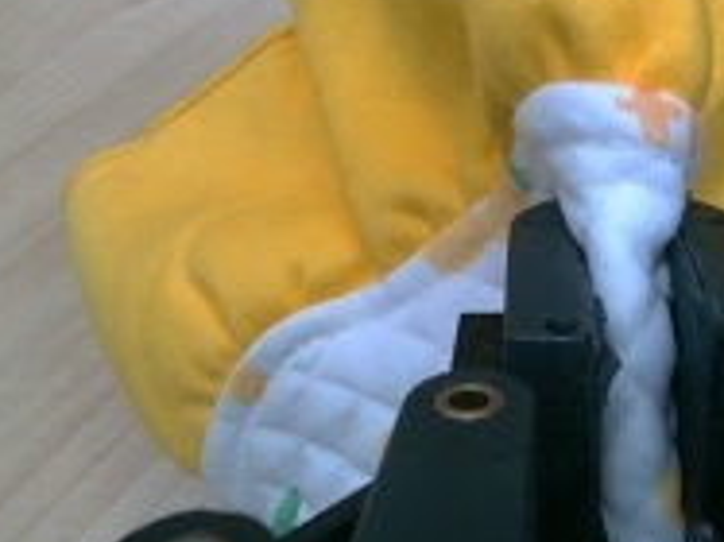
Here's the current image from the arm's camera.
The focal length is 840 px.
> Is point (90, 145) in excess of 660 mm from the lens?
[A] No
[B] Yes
[A] No
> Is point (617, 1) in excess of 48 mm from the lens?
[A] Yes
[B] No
[A] Yes
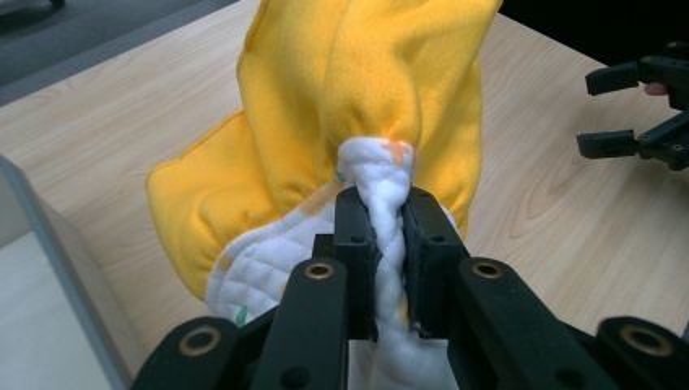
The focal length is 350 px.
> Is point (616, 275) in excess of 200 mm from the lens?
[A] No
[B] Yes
[B] Yes
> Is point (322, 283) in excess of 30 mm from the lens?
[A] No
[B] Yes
[B] Yes
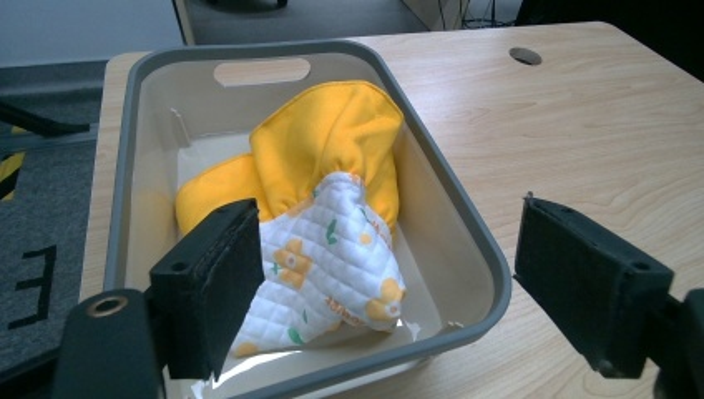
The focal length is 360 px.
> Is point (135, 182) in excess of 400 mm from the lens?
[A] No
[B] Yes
[A] No
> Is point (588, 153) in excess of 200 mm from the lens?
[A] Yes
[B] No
[A] Yes
